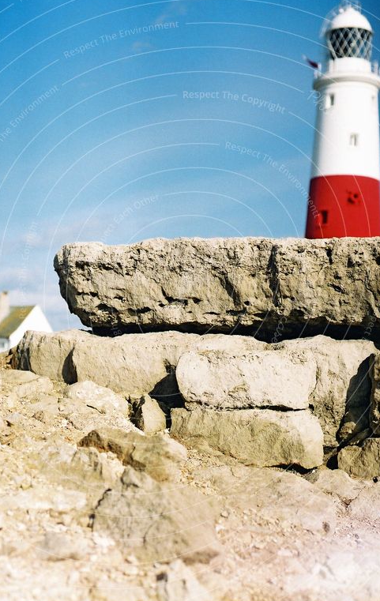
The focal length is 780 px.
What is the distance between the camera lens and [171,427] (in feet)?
28.9

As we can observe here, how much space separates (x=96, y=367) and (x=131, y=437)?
179cm

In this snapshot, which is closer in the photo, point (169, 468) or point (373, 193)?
point (169, 468)

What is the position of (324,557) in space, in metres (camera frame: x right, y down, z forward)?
(1.19, 2.28, 6.89)

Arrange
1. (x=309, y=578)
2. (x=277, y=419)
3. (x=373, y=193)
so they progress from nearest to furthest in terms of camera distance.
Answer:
1. (x=309, y=578)
2. (x=277, y=419)
3. (x=373, y=193)

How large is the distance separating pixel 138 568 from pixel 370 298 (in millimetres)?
4464

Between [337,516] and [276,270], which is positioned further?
[276,270]

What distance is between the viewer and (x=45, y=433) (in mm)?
8296

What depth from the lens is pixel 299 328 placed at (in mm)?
9733

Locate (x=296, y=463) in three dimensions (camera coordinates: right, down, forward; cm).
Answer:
(116, 179, 850)

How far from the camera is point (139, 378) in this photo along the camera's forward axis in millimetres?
9459

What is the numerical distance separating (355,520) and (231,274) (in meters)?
3.32

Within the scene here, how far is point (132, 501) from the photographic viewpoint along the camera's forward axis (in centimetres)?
666

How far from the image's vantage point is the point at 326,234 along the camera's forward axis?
15.5 m

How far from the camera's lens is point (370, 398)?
8.91m

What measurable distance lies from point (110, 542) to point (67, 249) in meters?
4.58

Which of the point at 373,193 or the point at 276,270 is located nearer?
the point at 276,270

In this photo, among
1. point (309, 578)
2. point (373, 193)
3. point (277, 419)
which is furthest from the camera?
point (373, 193)

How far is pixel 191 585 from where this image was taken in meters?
6.00

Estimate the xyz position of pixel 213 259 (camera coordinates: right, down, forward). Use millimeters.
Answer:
(291, -504, 9597)

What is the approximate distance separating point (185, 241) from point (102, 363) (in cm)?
182

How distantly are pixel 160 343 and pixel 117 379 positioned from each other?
69 cm

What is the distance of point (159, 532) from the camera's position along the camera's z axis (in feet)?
21.0
